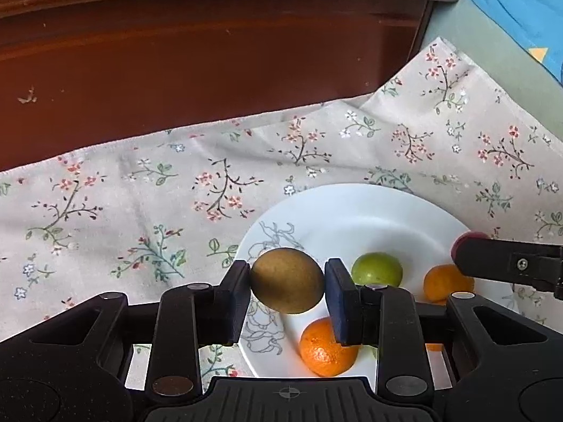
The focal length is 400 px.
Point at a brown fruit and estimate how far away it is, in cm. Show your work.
Location: (288, 283)
Edge pixels: (287, 247), (287, 313)
Size in pixels = 313 - 247 = 66 px
True size ~ 2.5 cm
Distance = focal length * true size / size in pixels = 400 * 2.5 / 66 = 15.2 cm
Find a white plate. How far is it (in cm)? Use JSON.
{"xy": [350, 220], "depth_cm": 30.2}
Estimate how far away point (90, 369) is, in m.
0.06
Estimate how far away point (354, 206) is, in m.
0.31
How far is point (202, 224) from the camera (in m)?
0.28
